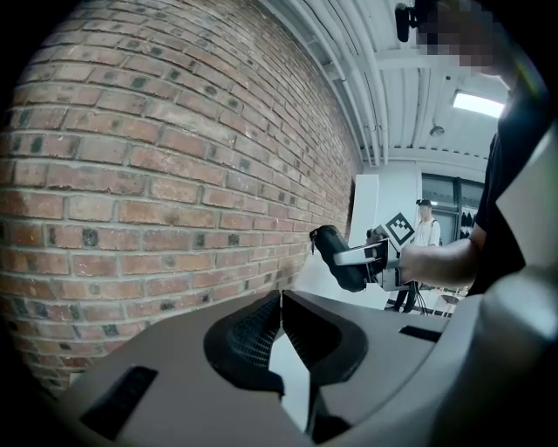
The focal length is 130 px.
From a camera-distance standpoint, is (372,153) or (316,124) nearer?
(316,124)

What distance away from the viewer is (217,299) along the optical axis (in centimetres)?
37.1

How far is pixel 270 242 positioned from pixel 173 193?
378mm

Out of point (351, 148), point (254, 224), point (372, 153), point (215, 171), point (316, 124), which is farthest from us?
point (372, 153)

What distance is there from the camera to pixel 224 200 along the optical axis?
359 millimetres

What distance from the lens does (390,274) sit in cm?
20.7

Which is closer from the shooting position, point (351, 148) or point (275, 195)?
point (275, 195)

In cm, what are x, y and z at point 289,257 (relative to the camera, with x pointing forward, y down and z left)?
(64.8, 17.3, -5.2)

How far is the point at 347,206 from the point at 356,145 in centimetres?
114.3

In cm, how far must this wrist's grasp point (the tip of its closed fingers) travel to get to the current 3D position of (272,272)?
48.6

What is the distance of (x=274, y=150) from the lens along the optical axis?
475 millimetres

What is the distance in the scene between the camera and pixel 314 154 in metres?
0.716

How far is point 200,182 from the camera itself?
0.301 meters

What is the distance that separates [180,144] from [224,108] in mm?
176

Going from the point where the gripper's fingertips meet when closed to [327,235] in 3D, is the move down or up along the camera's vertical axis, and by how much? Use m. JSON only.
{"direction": "up", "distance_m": 0.029}

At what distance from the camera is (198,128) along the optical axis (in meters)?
0.264

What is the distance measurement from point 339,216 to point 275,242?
92.4 centimetres

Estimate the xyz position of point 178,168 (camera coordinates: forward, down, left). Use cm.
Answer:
(25.3, -12.9, 23.5)

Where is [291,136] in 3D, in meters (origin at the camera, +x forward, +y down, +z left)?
(0.542, -0.401, -0.060)

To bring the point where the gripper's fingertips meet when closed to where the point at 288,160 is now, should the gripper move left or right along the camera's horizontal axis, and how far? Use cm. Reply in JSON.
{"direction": "right", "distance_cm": 3.4}

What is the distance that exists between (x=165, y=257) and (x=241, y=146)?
374 millimetres

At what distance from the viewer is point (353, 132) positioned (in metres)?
1.533

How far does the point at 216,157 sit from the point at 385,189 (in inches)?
111.23

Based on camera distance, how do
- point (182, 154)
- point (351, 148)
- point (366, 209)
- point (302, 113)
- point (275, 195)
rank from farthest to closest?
point (351, 148)
point (366, 209)
point (302, 113)
point (275, 195)
point (182, 154)

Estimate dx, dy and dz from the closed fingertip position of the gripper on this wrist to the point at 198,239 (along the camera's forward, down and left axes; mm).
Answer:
(205, -11, 219)

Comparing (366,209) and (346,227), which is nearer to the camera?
(366,209)

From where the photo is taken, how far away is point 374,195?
1308 mm
